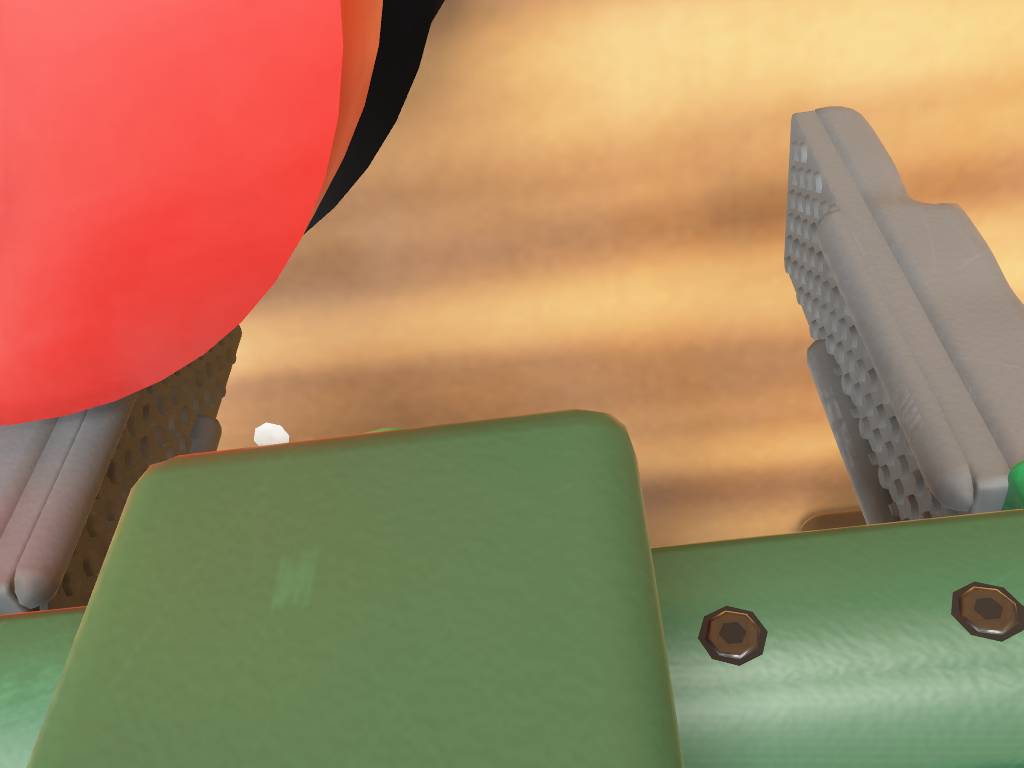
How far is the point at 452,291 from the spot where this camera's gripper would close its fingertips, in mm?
53

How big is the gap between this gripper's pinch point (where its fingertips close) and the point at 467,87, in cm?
3.7

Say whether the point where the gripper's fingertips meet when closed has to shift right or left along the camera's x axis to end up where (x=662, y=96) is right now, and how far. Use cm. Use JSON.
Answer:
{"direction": "right", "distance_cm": 3.1}

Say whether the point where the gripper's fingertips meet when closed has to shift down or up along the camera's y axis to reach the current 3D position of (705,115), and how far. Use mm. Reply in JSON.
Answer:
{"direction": "up", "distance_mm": 26}

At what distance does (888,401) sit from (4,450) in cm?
10.4

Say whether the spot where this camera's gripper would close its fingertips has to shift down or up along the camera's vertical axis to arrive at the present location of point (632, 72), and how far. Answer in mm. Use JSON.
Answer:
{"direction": "up", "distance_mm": 32}

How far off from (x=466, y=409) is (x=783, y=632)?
168 millimetres

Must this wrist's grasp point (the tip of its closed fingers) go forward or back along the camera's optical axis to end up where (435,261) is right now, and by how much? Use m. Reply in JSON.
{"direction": "forward", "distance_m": 0.047}

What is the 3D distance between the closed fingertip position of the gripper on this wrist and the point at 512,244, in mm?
44

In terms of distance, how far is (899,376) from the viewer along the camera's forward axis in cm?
10.0

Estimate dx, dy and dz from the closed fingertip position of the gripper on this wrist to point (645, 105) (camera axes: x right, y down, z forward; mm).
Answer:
(28, -28, 23)

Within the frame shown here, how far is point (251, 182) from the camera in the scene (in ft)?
0.264

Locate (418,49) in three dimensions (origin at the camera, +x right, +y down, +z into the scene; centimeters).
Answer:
(-1.0, -3.7, 10.5)

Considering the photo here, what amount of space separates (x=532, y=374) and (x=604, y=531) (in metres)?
0.176

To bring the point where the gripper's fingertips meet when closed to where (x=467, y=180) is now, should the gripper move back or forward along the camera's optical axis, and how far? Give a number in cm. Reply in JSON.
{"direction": "forward", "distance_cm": 3.3}

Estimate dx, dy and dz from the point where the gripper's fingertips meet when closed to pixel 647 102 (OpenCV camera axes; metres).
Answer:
(0.029, -0.028, 0.023)

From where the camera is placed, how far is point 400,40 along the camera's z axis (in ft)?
0.338

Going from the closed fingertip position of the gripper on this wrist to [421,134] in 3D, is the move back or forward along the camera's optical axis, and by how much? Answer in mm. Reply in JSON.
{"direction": "forward", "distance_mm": 27}

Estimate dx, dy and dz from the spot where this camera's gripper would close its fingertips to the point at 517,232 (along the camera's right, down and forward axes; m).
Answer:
(0.004, -0.007, 0.042)

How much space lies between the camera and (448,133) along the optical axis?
0.183 meters
